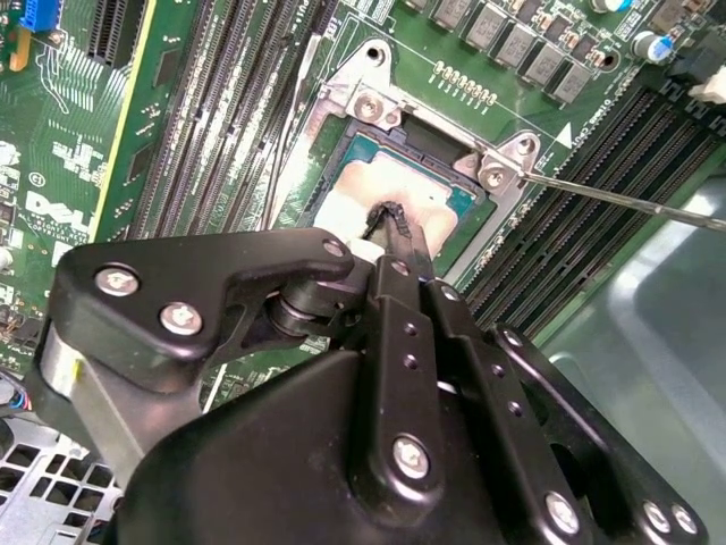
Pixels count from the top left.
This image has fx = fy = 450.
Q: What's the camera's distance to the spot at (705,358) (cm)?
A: 13.6 cm, roughly.
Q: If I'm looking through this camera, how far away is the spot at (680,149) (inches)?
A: It's roughly 5.7 in from the lens.
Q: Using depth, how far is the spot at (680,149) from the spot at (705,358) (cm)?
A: Best guess: 6.7 cm.
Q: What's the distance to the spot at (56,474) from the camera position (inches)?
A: Approximately 9.3 in.
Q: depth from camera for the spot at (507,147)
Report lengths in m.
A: That's 0.147 m.
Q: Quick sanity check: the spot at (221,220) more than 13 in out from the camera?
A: No
